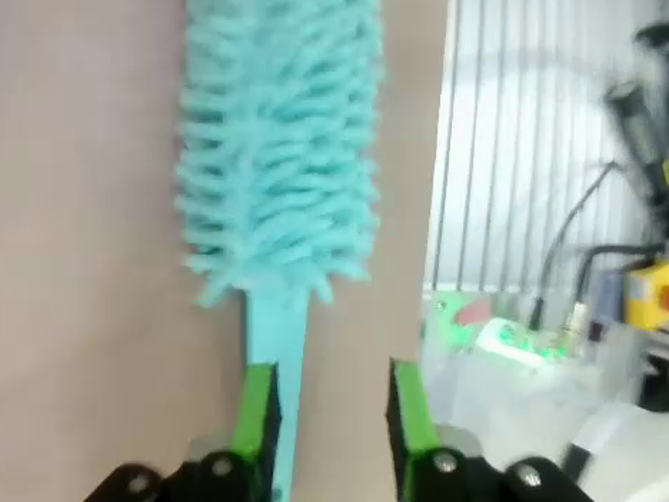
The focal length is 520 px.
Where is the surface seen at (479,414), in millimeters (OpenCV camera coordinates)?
(138, 154, 463)

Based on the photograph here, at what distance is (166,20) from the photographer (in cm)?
24.4

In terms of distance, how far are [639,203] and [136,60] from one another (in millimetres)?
637

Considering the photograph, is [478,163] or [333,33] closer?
[333,33]

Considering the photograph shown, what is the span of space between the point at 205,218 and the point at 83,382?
0.360ft

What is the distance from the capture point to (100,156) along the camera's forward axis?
0.786 ft

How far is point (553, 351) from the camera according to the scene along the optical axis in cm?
48.5

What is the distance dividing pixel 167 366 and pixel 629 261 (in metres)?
0.589

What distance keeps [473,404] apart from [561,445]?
114mm

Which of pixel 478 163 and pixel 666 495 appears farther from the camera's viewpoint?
pixel 478 163

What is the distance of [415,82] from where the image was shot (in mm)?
309

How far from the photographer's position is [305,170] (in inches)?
9.76

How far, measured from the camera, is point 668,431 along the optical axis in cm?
30.0

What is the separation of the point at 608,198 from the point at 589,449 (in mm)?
362

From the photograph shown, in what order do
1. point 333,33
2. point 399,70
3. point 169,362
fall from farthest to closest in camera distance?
point 399,70 → point 169,362 → point 333,33

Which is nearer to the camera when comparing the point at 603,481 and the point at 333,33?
the point at 333,33

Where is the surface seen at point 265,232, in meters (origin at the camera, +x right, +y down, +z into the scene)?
(-0.033, -0.009, 0.246)

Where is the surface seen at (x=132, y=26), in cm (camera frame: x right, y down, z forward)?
(-10.4, -11.6, 23.7)

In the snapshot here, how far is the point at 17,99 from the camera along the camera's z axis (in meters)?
0.218

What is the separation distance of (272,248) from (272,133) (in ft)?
0.180

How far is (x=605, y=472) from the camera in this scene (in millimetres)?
315

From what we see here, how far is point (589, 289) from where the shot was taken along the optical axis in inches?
22.95

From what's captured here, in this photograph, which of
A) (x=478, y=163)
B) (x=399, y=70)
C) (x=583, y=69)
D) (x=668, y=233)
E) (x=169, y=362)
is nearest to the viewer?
(x=169, y=362)
